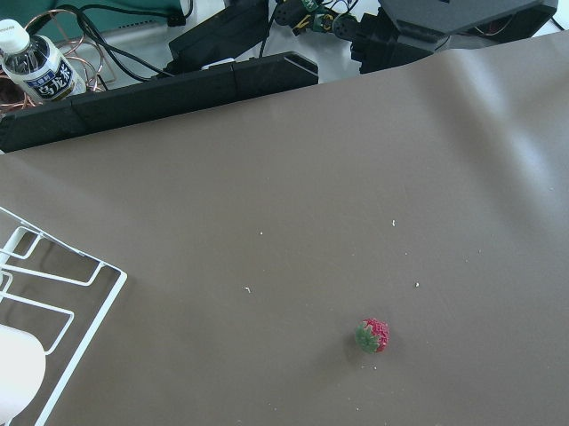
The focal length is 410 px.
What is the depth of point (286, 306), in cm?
42.6
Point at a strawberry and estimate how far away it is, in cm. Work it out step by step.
Pixel: (372, 332)
Edges: (372, 318), (372, 352)
Size in the image = 352 − 318 = 34 px
Actual size ≈ 3.2 cm
Depth = focal length × actual size / size in the image = 410 × 3.2 / 34 = 38.6 cm
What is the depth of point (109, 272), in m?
0.437
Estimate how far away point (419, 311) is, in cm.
42.5
